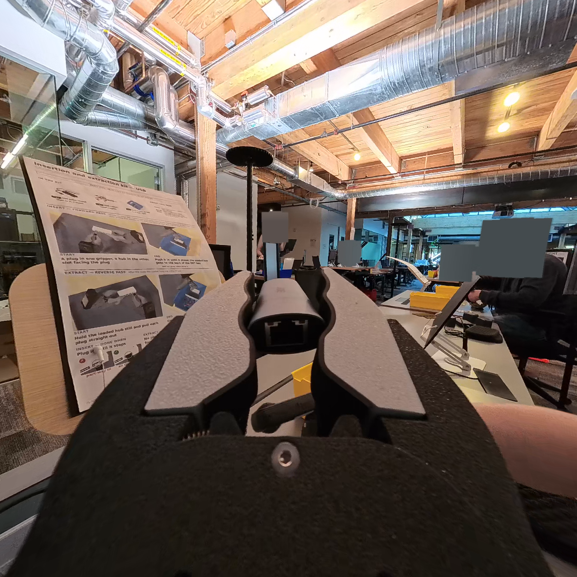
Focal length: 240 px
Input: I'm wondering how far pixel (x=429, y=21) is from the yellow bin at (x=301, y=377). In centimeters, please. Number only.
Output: 365.6
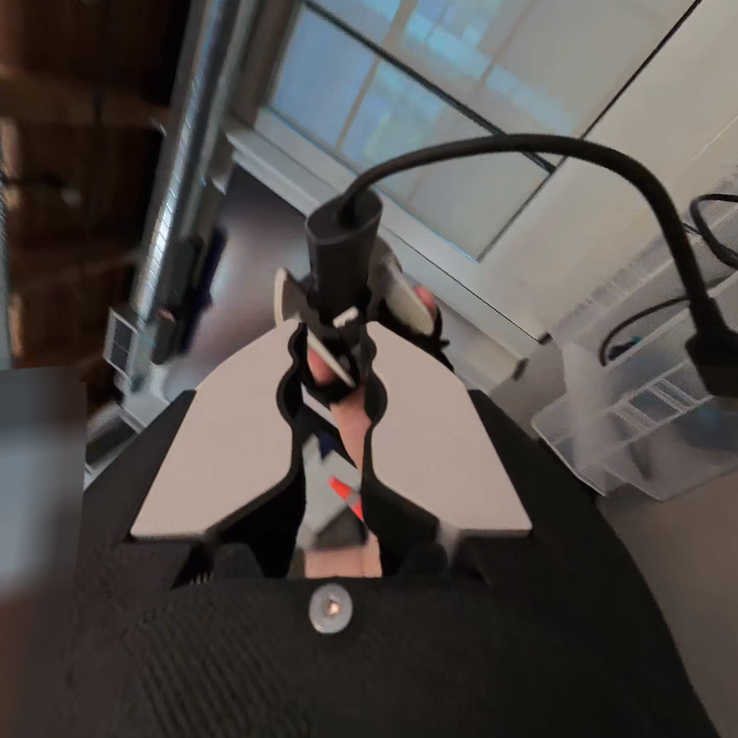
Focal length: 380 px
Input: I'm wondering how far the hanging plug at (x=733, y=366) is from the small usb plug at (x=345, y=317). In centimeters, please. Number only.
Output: 16.8
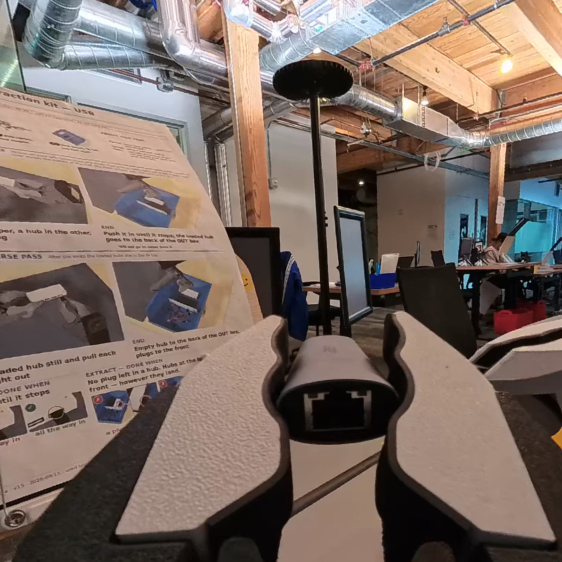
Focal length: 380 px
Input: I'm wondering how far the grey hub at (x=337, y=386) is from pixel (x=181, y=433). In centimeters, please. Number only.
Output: 3.7
